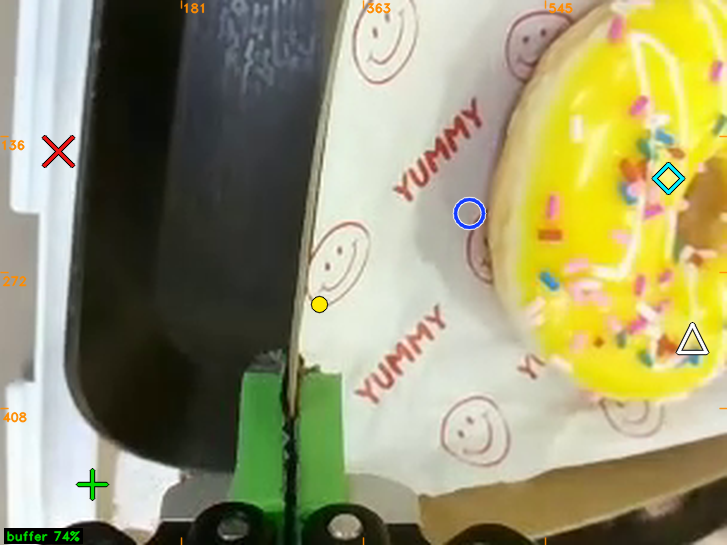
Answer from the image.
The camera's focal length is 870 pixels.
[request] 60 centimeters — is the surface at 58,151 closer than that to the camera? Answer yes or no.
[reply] yes
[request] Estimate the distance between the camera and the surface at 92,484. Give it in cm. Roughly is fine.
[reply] 48 centimeters
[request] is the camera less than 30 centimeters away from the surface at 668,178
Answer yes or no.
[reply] yes
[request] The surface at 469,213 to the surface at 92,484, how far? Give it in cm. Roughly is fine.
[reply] 38 centimeters
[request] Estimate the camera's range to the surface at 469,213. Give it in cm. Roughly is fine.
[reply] 17 centimeters
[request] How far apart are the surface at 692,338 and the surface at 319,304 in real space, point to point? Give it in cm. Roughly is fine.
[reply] 8 centimeters
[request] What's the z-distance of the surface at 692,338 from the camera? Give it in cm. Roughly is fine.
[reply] 17 centimeters
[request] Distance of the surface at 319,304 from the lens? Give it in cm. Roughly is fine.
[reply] 16 centimeters
